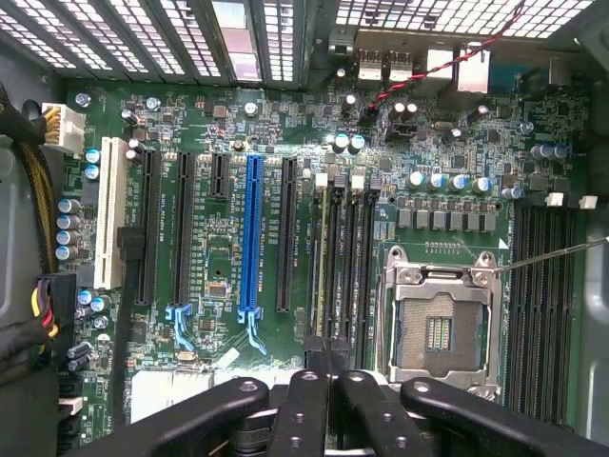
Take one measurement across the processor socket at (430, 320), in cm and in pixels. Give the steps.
Physical span ~ 7.3 cm
Edge pixels: (381, 318), (497, 325)
Apparent span = sqrt((497 - 381)**2 + (325 - 318)**2) = 116 px
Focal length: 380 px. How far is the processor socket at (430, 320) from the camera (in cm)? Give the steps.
Distance from the camera = focal length * physical span / apparent span = 380 * 7.3 / 116 = 23.9 cm
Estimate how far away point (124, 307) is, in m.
0.21
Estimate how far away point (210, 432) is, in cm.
8.8
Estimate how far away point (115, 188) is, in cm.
21.1
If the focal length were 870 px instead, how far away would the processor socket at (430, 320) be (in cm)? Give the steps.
Distance from the camera = focal length * physical span / apparent span = 870 * 7.3 / 116 = 54.8 cm
